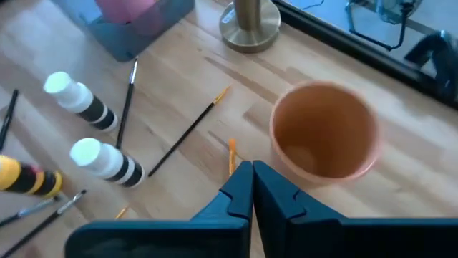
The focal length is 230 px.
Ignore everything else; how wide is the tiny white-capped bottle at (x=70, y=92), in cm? ~2.9 cm.
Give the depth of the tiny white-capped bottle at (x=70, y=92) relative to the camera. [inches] ~9.5 in.
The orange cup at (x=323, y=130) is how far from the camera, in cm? ~24.0 cm.
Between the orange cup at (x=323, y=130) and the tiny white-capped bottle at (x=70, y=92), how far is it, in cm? ~26.8 cm.
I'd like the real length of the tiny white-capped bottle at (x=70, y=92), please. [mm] ~98 mm.
